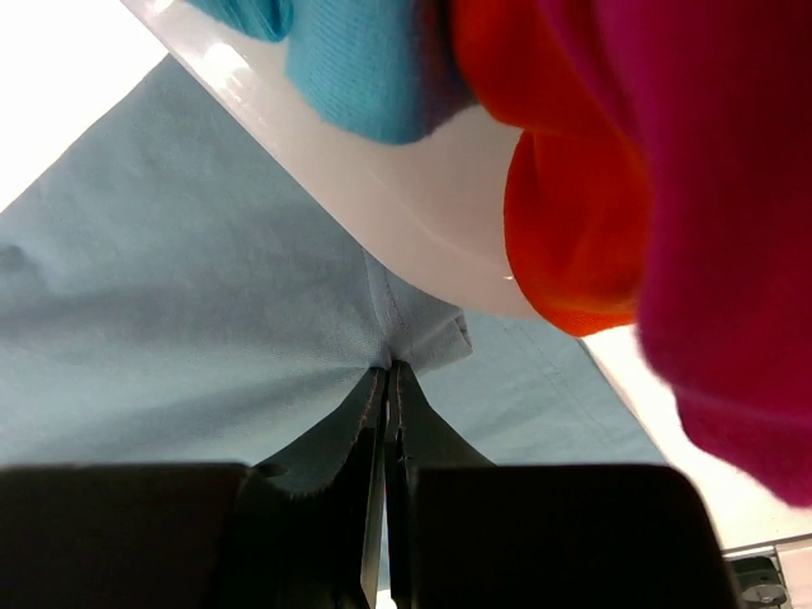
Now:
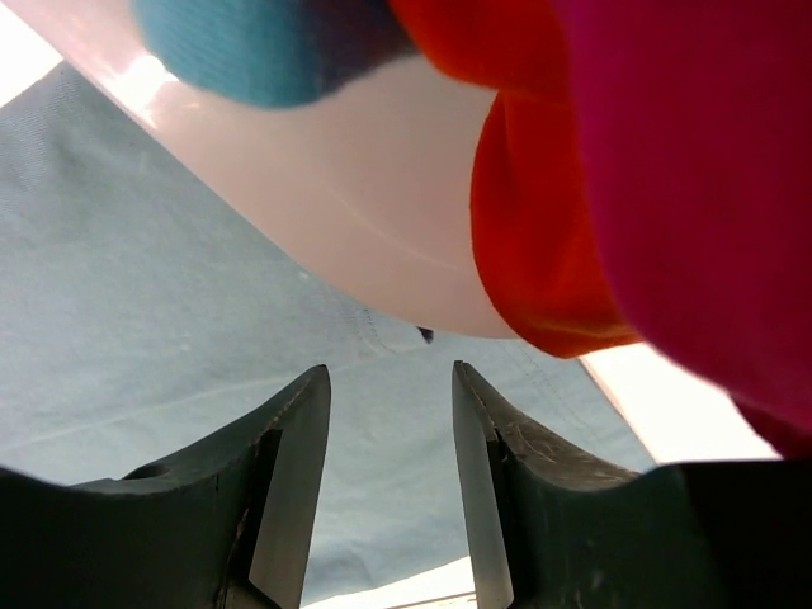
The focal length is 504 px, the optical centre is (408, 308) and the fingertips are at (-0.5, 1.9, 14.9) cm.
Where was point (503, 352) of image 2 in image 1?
[523, 354]
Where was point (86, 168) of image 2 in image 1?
[162, 167]
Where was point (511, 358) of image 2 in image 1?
[531, 360]
